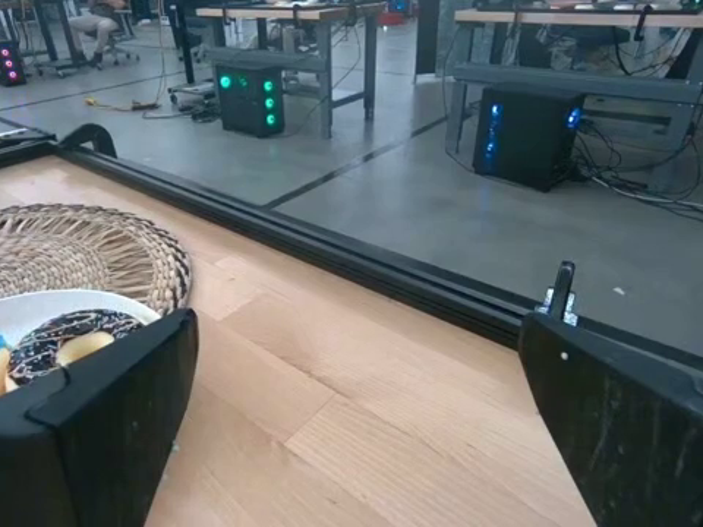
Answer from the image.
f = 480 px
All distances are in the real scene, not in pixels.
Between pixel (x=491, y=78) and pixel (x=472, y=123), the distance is 0.62 meters.
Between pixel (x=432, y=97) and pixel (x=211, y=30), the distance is 2.01 meters.
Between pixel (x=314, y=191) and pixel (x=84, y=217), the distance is 2.21 meters.
